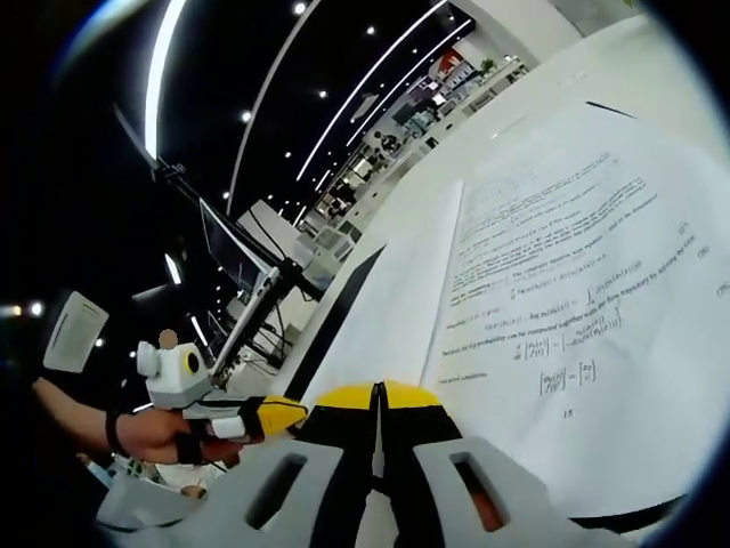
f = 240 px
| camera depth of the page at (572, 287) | 0.073 meters |
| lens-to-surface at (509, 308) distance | 0.098 meters |
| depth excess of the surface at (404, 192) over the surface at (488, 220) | 0.512 meters |
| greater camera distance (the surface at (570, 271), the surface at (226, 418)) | The surface at (226, 418) |
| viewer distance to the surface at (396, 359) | 0.150 meters |
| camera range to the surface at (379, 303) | 0.251 meters |
